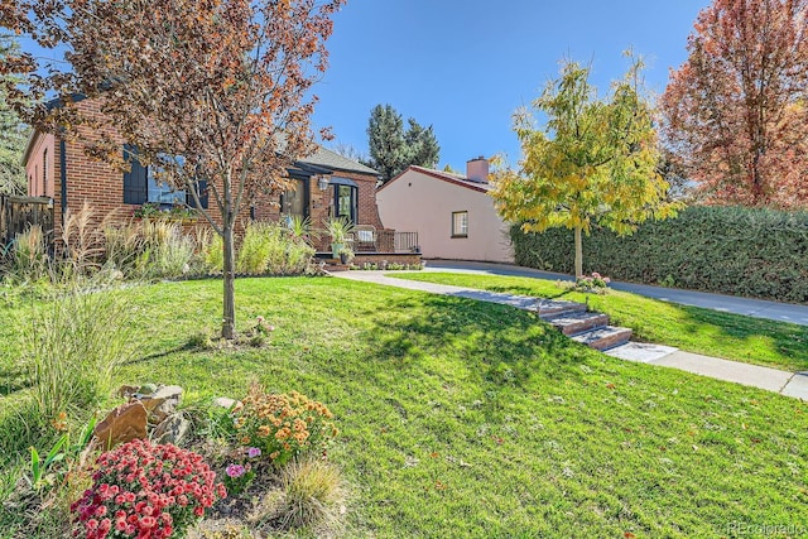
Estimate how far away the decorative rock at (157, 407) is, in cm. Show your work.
Endpoints: (146, 411), (183, 391)
True size ≈ 28.3 cm
Size in pixels = √((183 - 146)² + (411 - 391)²) = 42 px
Focal length ≈ 430 px
Depth = focal length × true size / size in pixels = 430 × 28.3 / 42 = 289.7 cm
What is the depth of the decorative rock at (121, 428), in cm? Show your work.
Endpoints: (94, 432), (147, 417)
True size ≈ 33.4 cm
Size in pixels = √((147 - 94)² + (432 - 417)²) = 55 px
Depth = focal length × true size / size in pixels = 430 × 33.4 / 55 = 261.1 cm
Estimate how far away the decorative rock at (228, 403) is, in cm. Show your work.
Endpoints: (213, 399), (242, 407)
True size ≈ 21.8 cm
Size in pixels = √((242 - 213)² + (407 - 399)²) = 30 px
Depth = focal length × true size / size in pixels = 430 × 21.8 / 30 = 312.5 cm
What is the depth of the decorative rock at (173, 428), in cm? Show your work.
Endpoints: (181, 412), (157, 443)
True size ≈ 25.4 cm
Size in pixels = √((181 - 157)² + (443 - 412)²) = 39 px
Depth = focal length × true size / size in pixels = 430 × 25.4 / 39 = 280.1 cm
